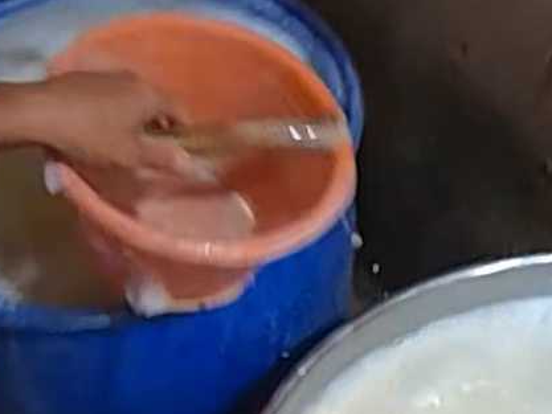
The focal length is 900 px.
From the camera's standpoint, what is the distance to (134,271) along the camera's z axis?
77.5cm

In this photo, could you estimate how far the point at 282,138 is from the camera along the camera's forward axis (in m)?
0.758

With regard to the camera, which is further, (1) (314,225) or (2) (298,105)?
(2) (298,105)

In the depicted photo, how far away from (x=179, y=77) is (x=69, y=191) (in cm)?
18.6

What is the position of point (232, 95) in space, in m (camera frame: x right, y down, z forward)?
(-0.039, -0.099, 0.816)

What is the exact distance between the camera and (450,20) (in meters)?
1.375

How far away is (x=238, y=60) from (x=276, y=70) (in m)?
0.034

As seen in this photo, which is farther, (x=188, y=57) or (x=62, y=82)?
(x=188, y=57)

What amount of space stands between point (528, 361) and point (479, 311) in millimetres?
82

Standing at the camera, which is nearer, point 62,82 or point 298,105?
point 62,82

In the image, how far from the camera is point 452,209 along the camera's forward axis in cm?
153.2

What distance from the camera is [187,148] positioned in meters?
0.744

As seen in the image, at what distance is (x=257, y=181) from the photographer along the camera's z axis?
2.968ft

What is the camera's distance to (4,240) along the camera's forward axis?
1.001 metres

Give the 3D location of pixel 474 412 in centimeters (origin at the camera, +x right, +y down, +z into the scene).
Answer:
(20.9, 21.6, 93.7)

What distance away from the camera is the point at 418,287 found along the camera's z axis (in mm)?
953

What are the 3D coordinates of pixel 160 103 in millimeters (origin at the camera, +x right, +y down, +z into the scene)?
(-89, -79, 697)

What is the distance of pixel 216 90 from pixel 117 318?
0.229 meters

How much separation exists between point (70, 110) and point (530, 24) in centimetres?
80.8

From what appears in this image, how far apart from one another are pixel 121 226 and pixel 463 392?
458 mm

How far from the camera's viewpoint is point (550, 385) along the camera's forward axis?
37.57 inches
